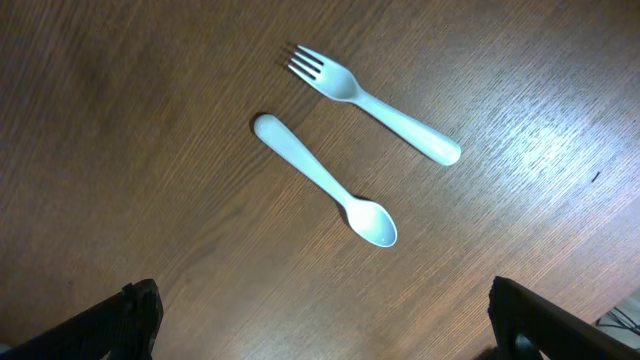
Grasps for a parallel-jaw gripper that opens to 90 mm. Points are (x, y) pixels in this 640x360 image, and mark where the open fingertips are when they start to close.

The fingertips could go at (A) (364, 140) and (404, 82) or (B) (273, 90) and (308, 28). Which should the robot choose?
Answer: A

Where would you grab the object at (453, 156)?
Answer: [[366, 128], [391, 89]]

